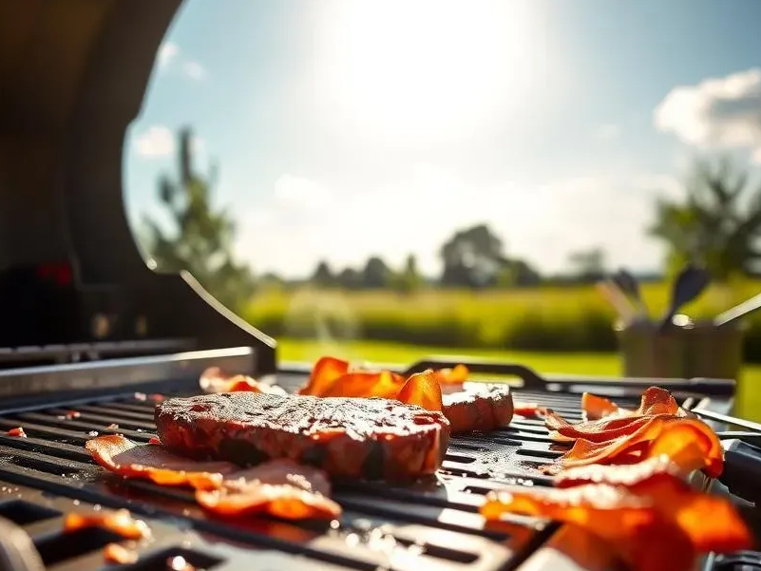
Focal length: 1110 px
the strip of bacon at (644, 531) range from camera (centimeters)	43.0
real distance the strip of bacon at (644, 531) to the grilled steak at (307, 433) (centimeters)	19.7
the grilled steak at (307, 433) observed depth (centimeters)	57.7
